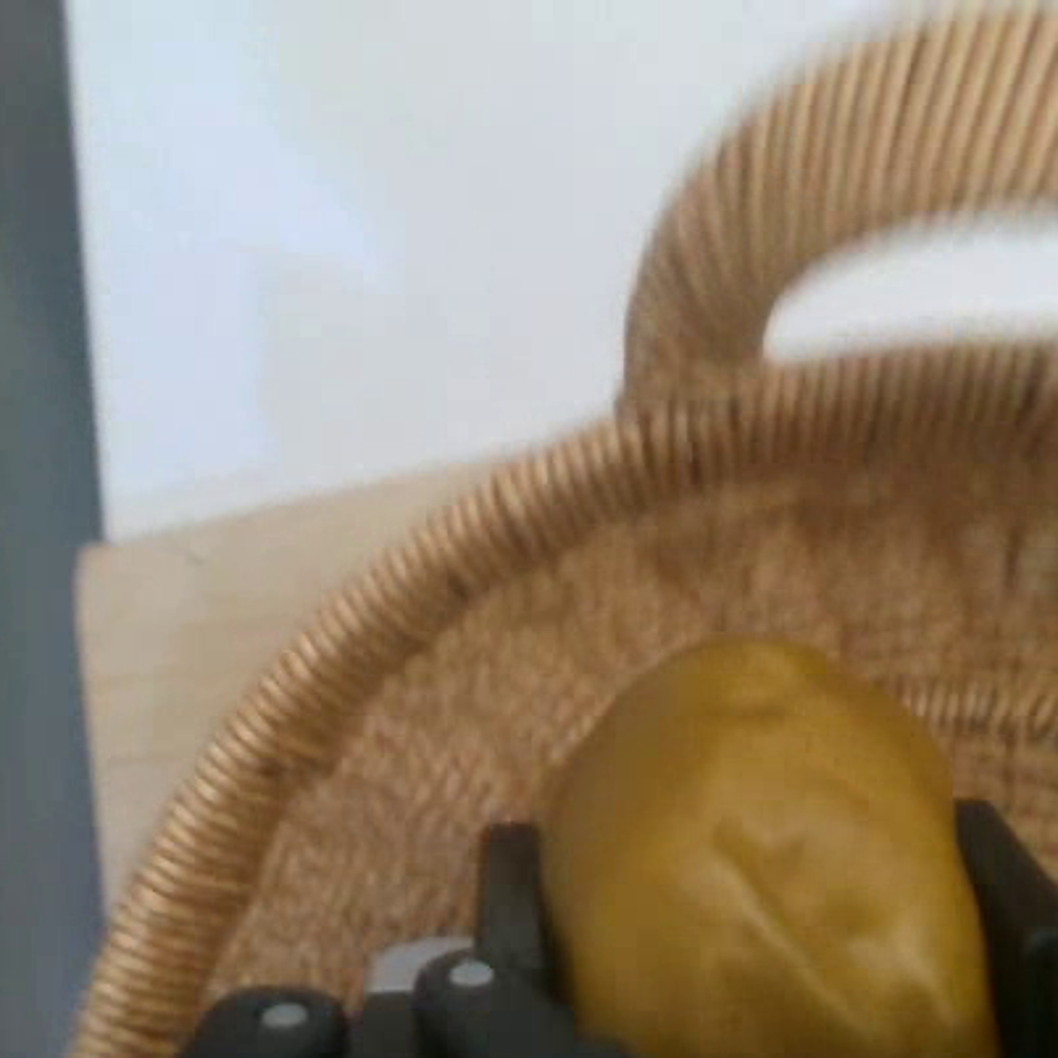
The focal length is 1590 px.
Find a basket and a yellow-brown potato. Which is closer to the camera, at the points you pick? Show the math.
Basket: at (1030, 532), depth ≈ 25.7 cm
Yellow-brown potato: at (759, 901), depth ≈ 14.9 cm
Depths: 14.9 < 25.7
Answer: yellow-brown potato
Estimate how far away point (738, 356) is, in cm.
21.8
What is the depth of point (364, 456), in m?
0.336
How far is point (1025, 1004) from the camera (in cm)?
14.8
